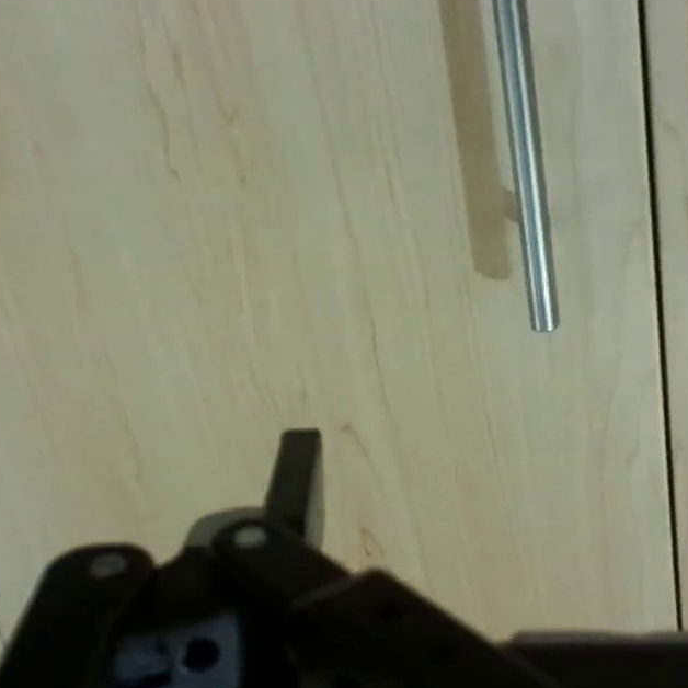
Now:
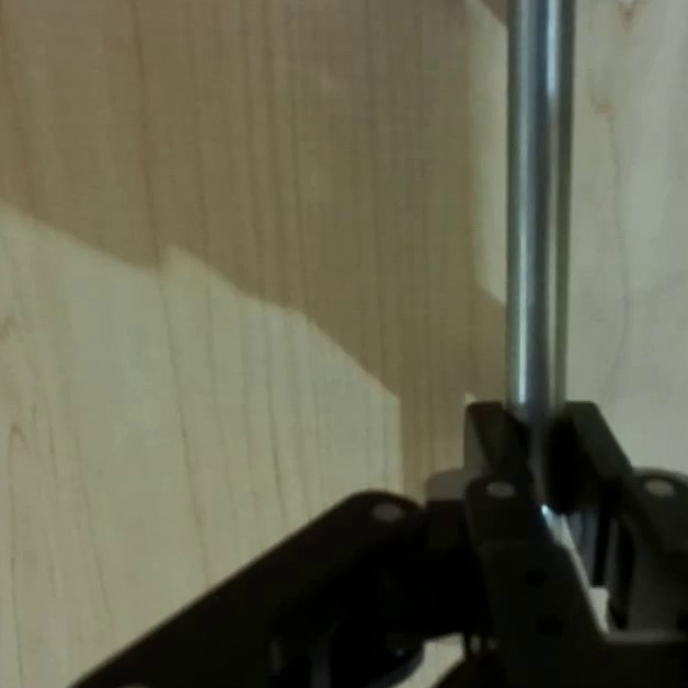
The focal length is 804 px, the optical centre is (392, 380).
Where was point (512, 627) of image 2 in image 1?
on the gripper
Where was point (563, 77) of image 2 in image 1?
out of view
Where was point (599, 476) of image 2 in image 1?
on the gripper
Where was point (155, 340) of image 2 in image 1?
[313, 112]
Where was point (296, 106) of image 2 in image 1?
out of view
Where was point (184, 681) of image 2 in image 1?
on the gripper
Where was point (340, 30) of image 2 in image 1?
out of view
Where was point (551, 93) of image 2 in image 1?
out of view
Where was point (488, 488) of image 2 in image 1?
on the gripper
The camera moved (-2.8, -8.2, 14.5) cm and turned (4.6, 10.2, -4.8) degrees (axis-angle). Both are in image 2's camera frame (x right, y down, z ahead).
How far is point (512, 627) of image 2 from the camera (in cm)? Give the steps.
In image 1: it moves with the camera, so can't triangulate
Depth ≈ 8.9 cm
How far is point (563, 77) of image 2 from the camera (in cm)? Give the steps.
In image 1: out of view, so can't triangulate
Depth ≈ 14.5 cm
